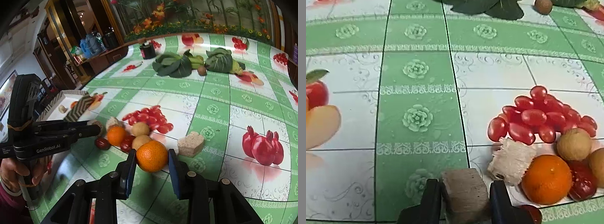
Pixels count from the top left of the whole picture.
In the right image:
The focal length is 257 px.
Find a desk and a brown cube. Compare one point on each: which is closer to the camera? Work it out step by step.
Desk: pixel (417, 43), depth: about 21.8 cm
Brown cube: pixel (466, 195), depth: about 11.3 cm
Compare the depths: 11.3 < 21.8
Closer to the camera: brown cube
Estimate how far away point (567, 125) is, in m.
0.19
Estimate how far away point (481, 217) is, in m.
0.11
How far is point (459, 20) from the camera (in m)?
0.25
